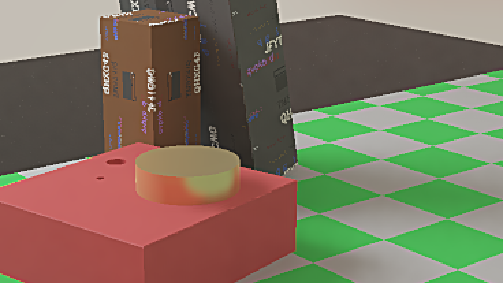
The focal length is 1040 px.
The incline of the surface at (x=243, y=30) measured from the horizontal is 90 degrees.
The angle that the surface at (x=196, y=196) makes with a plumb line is 0 degrees.
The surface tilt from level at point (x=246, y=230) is 90 degrees.
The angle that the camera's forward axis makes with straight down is 74 degrees.
